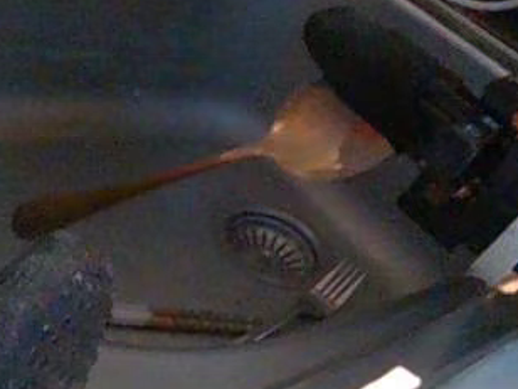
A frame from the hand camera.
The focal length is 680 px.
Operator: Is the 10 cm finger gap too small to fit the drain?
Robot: No
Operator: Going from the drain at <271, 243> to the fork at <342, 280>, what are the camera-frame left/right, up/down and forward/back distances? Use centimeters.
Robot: Right 5.9 cm, down 3.1 cm and back 0.9 cm
